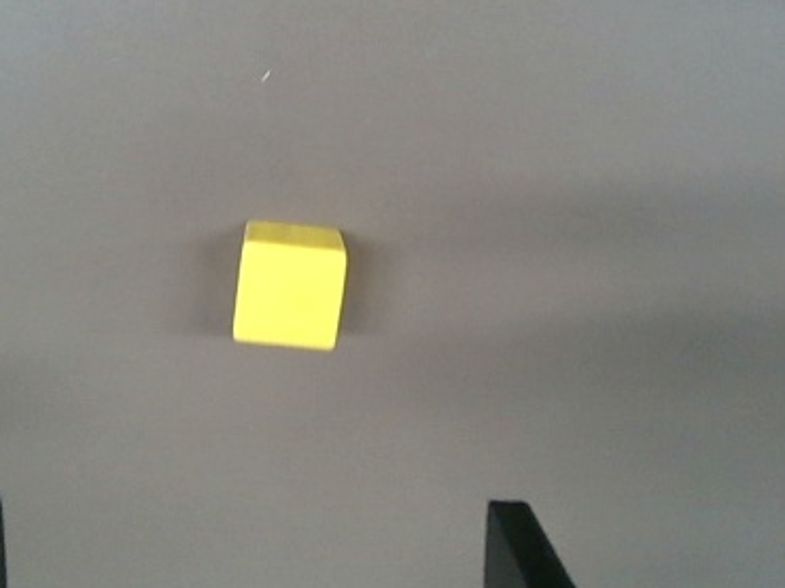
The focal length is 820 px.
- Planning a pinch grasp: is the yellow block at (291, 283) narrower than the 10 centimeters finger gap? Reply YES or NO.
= YES
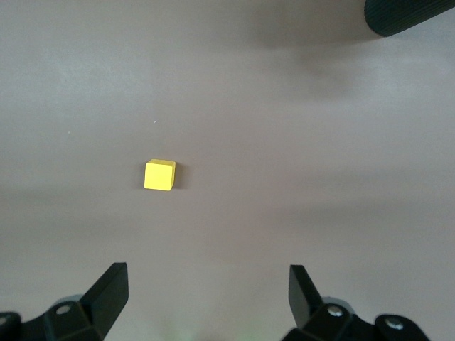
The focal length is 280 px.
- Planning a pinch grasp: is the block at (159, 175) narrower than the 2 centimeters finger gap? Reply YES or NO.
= NO
